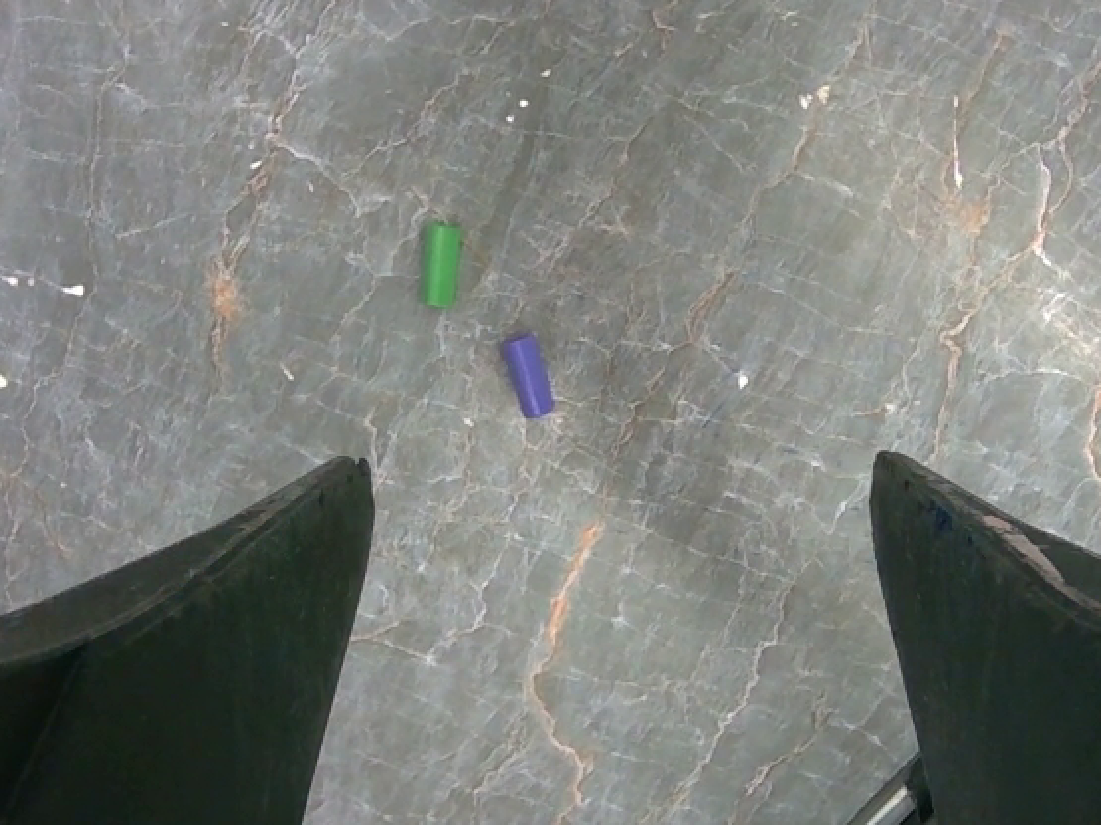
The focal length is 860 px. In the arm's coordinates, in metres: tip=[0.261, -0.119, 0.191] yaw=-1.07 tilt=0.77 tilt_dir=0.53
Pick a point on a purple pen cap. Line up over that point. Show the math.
Purple pen cap: pixel (526, 373)
Where the gripper would land: (633, 357)
Offset right in the picture ~ -0.040 m
Offset up in the picture ~ -0.006 m
Picture right, in the arm's axes = (cos(yaw), sin(yaw)) = (cos(-1.07), sin(-1.07)) = (0.480, -0.877)
Picture up, in the arm's axes = (-sin(yaw), cos(yaw)) = (0.877, 0.480)
Move = offset right * picture right + offset up * picture up = -0.040 * (0.480, -0.877) + (-0.006) * (0.877, 0.480) = (-0.024, 0.032) m
Goal = tip + move = (0.261, -0.119) + (-0.024, 0.032) = (0.237, -0.087) m
Distance to move = sqrt((-0.024)**2 + 0.032**2) = 0.040 m
Lined up to begin with (within 0.02 m)? 0.040 >= 0.02, so no
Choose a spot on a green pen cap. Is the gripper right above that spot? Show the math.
Green pen cap: pixel (441, 262)
Where the gripper would land: (633, 357)
Offset right in the picture ~ -0.069 m
Offset up in the picture ~ 0.036 m
Picture right, in the arm's axes = (cos(yaw), sin(yaw)) = (cos(-1.07), sin(-1.07)) = (0.480, -0.877)
Picture up, in the arm's axes = (-sin(yaw), cos(yaw)) = (0.877, 0.480)
Move = offset right * picture right + offset up * picture up = -0.069 * (0.480, -0.877) + 0.036 * (0.877, 0.480) = (-0.002, 0.078) m
Goal = tip + move = (0.261, -0.119) + (-0.002, 0.078) = (0.259, -0.041) m
Distance to move = sqrt((-0.002)**2 + 0.078**2) = 0.078 m
Lined up (within 0.02 m)? 0.078 >= 0.02, so no
